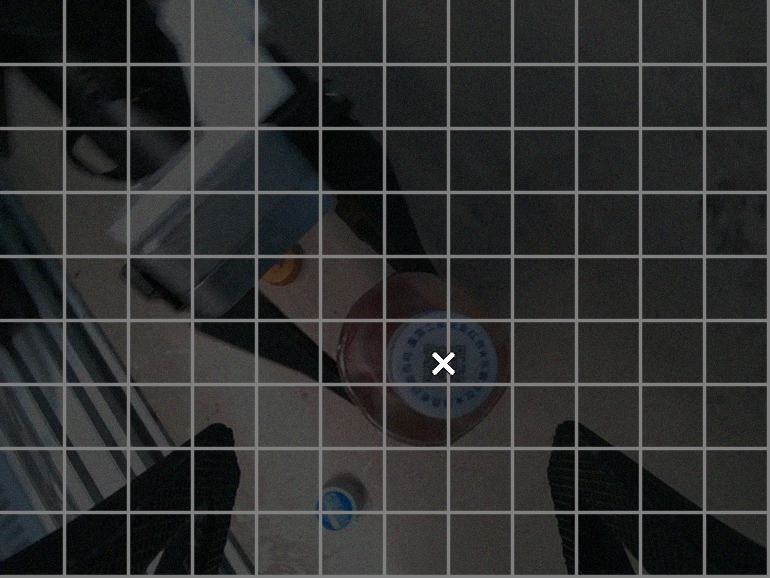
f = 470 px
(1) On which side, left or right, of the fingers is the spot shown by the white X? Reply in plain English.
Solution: The answer is right.
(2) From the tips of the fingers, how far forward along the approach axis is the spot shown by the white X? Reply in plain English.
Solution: 3.4 cm from the fingertips.
